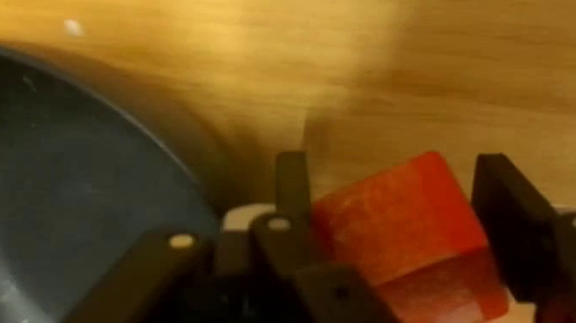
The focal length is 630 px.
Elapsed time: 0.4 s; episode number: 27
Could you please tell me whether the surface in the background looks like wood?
Yes, the surface has a light brown wood grain.
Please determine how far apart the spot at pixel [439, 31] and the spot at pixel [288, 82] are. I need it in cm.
5.1 centimetres
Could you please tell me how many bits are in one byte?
Eight bits
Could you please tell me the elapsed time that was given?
0.4 seconds
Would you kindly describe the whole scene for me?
A red-orange block sits between the black fingers of a gripper, above a light wood-grained surface. A dark, rounded object that looks like a bowl or pan is partly visible on the left. The image is somewhat blurry.
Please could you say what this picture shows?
It shows a close-up view of a black gripper around a red-orange block, beside a dark round bowl-like object on a wooden-looking surface.
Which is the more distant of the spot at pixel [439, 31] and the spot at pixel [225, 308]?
the spot at pixel [439, 31]
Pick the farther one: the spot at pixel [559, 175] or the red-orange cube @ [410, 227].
the spot at pixel [559, 175]
